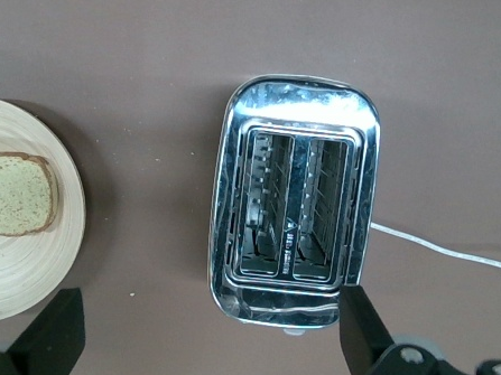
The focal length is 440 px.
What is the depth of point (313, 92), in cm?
40.7
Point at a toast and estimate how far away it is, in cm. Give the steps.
Location: (1, 191)
Edges: (0, 152), (1, 235)
Size in pixels = √((1 − 0)² + (235 − 152)²) = 83 px
Actual size ≈ 11.3 cm
Depth = focal length × actual size ÷ size in pixels = 440 × 11.3 ÷ 83 = 59.9 cm
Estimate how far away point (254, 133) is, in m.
0.413
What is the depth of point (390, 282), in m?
0.610
